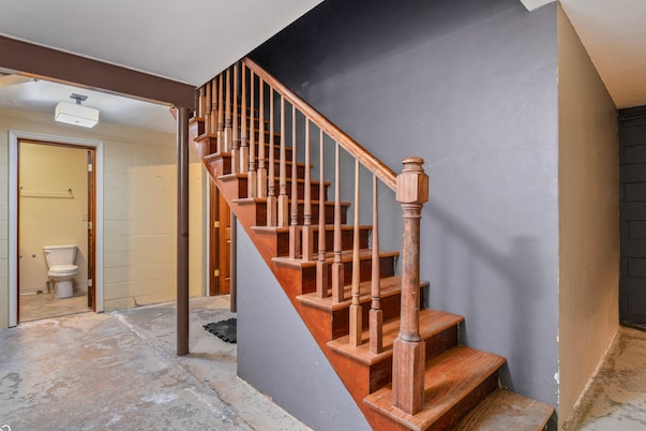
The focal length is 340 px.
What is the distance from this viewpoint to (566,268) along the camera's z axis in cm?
169

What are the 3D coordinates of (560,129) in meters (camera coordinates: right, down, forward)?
(1.15, -0.42, 1.65)

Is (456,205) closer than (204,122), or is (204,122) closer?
(456,205)

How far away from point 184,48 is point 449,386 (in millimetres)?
2471

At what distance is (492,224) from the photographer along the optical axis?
185 cm

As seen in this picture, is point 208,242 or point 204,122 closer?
point 204,122

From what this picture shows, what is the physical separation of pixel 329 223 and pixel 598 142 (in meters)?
1.97

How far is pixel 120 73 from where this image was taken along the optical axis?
8.15 feet

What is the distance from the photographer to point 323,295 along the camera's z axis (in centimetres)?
171

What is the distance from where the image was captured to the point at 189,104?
9.38 feet

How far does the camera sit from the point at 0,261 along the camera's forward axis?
3391mm

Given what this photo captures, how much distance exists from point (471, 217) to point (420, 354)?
939 mm

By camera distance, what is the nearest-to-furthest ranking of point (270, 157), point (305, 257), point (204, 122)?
1. point (305, 257)
2. point (270, 157)
3. point (204, 122)

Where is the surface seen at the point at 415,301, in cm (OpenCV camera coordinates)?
(36, 33, 132)

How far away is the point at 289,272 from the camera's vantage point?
1852mm

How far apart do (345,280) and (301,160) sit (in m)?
1.44

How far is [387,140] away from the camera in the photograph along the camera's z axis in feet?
7.90

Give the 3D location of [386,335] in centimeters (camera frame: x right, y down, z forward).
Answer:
(31, 59, 169)

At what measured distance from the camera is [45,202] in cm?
498

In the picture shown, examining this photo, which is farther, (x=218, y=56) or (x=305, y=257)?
(x=218, y=56)

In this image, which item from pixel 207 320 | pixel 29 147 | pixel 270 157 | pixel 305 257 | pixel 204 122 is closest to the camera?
pixel 305 257

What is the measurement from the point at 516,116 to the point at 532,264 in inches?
30.0

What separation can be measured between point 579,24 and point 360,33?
4.58 feet
